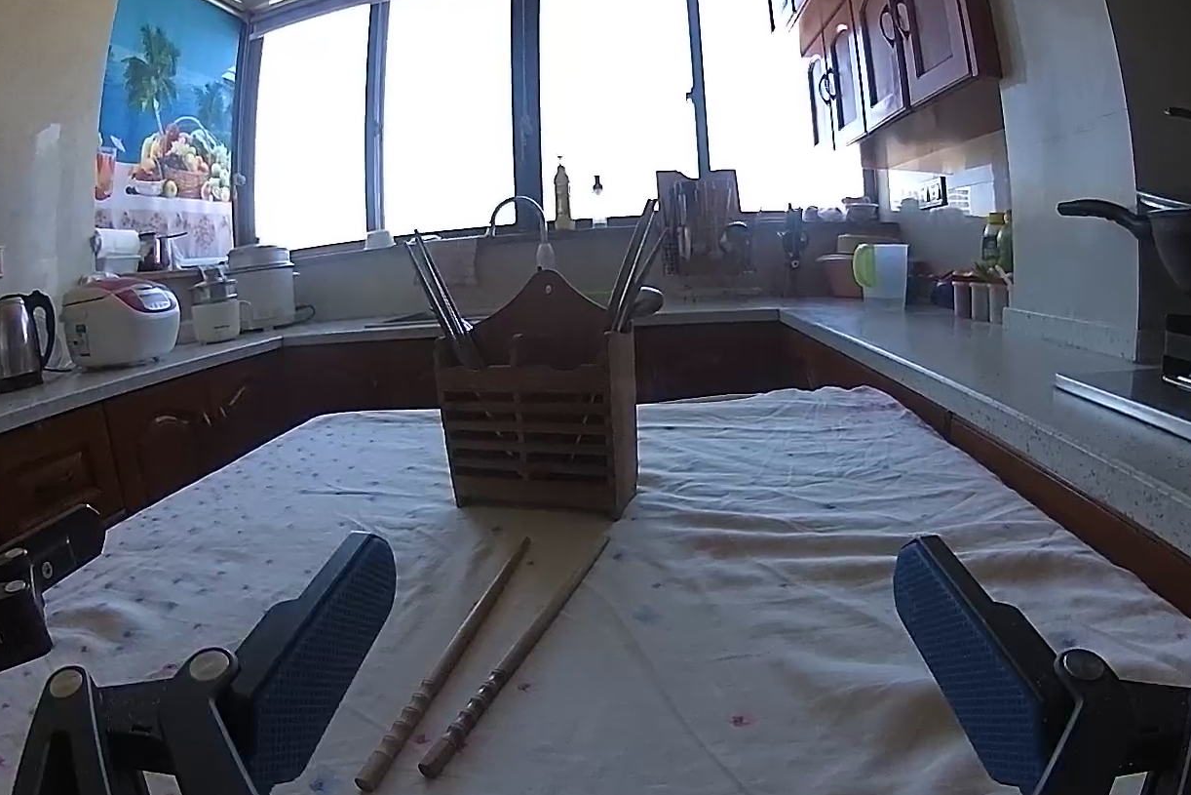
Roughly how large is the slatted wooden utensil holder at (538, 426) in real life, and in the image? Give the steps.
Actual size ≈ 18.8 cm
Edge pixels: (532, 277), (538, 506)
Size in pixels = √((538 - 532)² + (506 - 277)²) = 229 px
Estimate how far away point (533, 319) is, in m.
0.494
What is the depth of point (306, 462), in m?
0.573
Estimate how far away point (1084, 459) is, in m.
0.334
